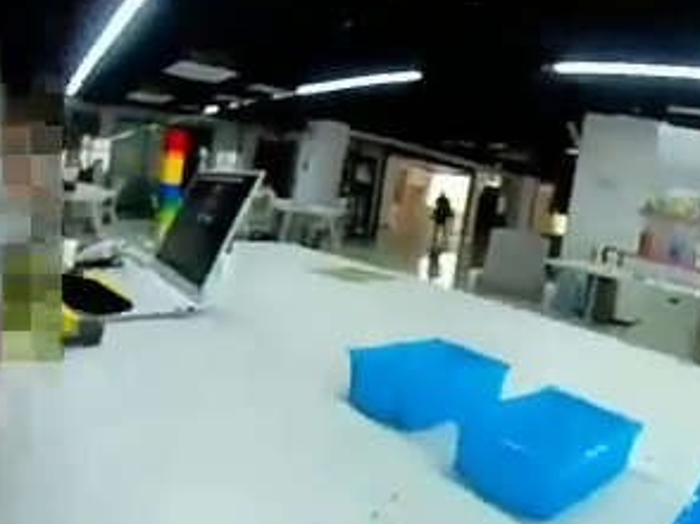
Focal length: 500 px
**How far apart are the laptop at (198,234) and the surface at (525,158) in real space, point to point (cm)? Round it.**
429 cm

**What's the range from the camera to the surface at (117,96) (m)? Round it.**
5.63 m

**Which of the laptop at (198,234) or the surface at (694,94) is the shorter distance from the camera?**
The laptop at (198,234)

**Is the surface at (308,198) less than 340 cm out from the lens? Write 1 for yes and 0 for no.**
0

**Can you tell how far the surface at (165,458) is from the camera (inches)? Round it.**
16 in

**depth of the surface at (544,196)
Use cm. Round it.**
462 cm

